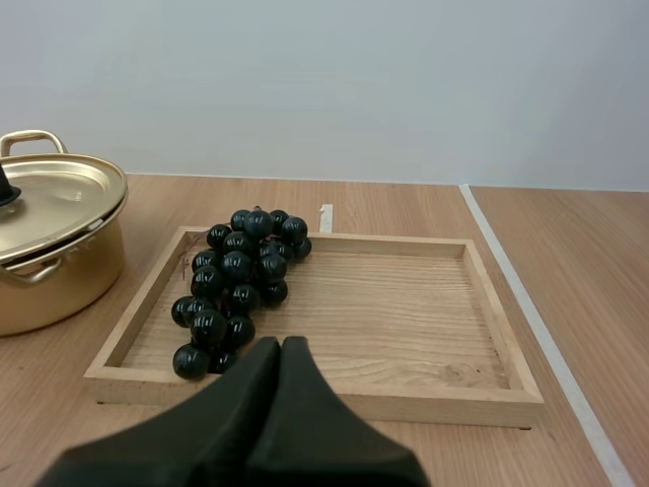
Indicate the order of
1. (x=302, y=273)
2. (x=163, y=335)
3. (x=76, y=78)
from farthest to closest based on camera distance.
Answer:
(x=76, y=78)
(x=302, y=273)
(x=163, y=335)

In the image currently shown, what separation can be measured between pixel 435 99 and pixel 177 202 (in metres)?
0.304

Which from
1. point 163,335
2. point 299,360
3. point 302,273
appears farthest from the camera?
point 302,273

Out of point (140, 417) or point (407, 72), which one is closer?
point (140, 417)

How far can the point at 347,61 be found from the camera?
404 mm

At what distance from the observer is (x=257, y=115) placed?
0.441 m

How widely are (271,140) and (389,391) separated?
0.330 m

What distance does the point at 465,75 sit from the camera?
1.336ft

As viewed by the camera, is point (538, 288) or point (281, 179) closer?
point (538, 288)

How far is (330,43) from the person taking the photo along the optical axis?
1.292 ft

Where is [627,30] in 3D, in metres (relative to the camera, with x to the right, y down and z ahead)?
(0.290, -0.209, 0.378)

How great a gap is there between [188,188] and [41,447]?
1.009 ft

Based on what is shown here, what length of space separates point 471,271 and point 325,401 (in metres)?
0.273

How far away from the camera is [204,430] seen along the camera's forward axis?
60 millimetres

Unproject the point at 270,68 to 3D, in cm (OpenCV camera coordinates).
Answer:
(-6.0, -18.8, 41.1)

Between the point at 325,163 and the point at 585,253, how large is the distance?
290 millimetres

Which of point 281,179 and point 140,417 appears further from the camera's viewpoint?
point 281,179

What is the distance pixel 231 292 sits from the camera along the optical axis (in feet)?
0.828

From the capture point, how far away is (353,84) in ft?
1.369

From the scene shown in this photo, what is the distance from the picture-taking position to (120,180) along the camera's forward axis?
1.035 feet

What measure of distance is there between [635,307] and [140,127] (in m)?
0.522

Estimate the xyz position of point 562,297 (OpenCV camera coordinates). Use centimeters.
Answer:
(19.4, 4.1, 32.1)

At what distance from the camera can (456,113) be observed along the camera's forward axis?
0.430m
